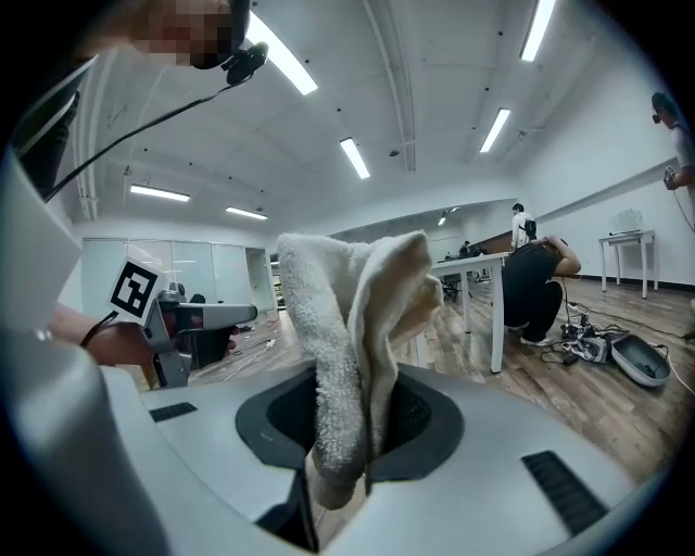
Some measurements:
[INFO] closer to viewer the point at (395, 213) vs the point at (316, 224): The point at (395, 213)
[INFO] camera depth of the point at (331, 162): 3.5 metres
[INFO] the point at (462, 164) depth value: 3.4 metres
[INFO] the point at (378, 181) depth estimate: 4.2 metres
